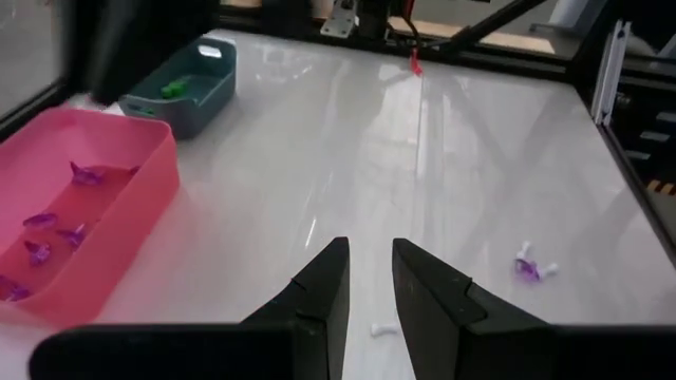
Was the camera aimed too far left to have the teal bin near 188,90 centred?
(a) yes
(b) no
-> b
If only the right half of the picture were kept, would the part of the pink bin near 111,143 be cropped out?
(a) yes
(b) no
-> a
